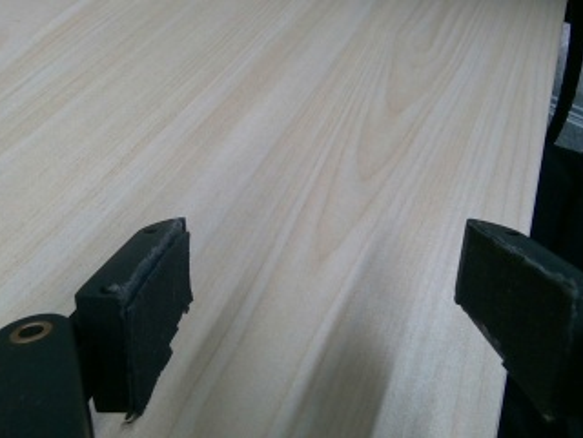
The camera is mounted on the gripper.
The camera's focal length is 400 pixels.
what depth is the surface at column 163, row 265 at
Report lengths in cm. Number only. 8.0
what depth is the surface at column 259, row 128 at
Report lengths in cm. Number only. 16.4
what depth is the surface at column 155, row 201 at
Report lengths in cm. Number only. 14.0
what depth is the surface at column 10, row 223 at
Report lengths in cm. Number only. 12.9
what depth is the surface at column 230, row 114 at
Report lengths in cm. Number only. 16.5
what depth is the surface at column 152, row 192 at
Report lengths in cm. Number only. 14.2
